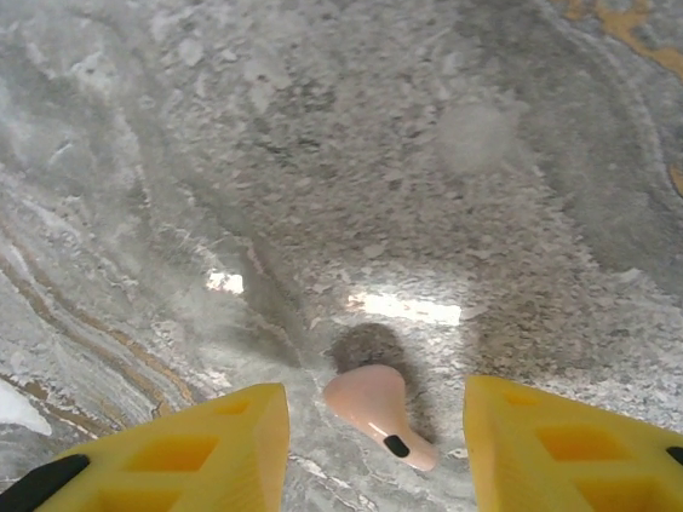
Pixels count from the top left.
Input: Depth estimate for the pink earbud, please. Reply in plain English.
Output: Looks like 9.4 centimetres.
